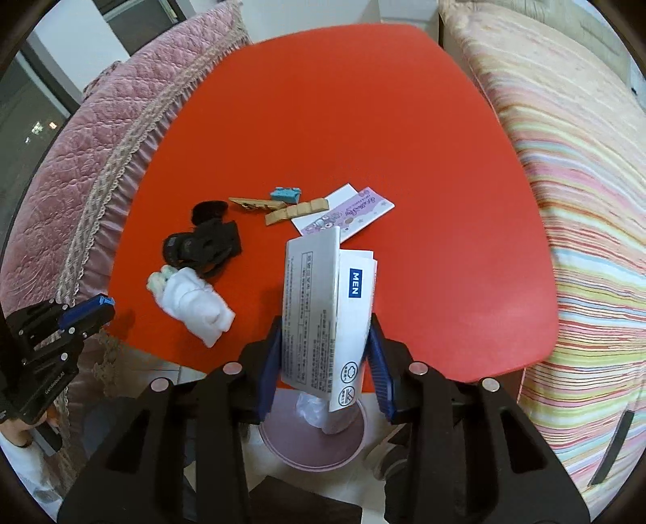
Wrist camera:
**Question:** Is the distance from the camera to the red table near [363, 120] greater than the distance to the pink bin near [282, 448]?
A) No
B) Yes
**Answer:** A

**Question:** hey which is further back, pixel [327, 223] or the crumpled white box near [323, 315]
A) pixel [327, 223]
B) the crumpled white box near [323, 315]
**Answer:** A

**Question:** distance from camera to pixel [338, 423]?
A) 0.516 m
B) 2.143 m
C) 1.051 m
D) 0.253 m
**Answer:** A

